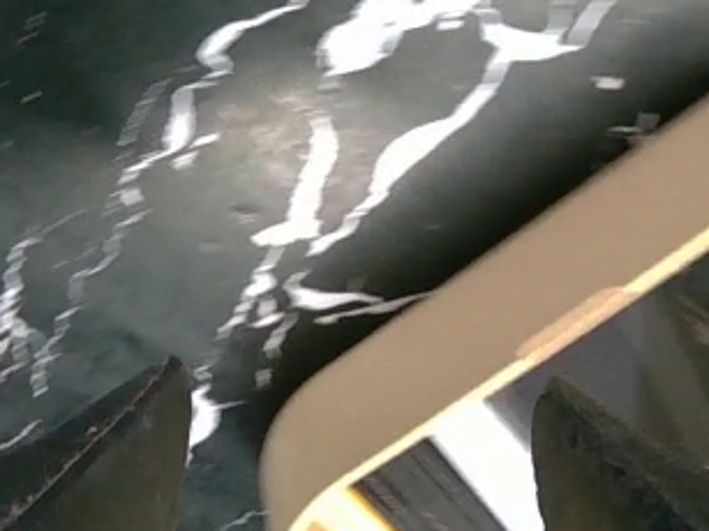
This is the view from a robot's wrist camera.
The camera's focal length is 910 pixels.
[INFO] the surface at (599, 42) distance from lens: 19.7 cm.
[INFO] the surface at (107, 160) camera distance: 18.8 cm.
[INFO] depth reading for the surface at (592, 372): 22.5 cm.
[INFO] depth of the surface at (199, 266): 20.6 cm.
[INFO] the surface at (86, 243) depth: 19.7 cm.
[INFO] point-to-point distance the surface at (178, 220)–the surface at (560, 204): 8.6 cm.
